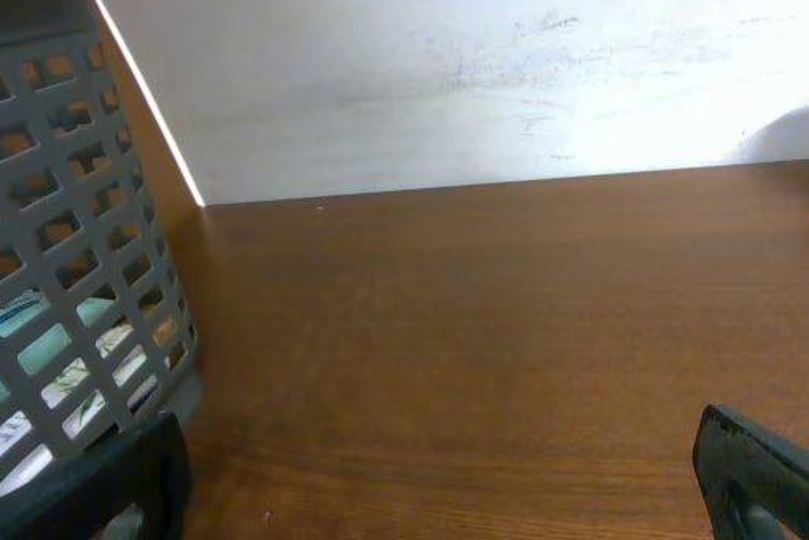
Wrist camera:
<question>how much further does the gripper need to advance to be level with the grey basket at pixel x=48, y=231</question>
<answer>Approximately 166 mm</answer>
<question>Operator question: is the grey basket at pixel x=48, y=231 on the right of the gripper?</question>
<answer>No</answer>
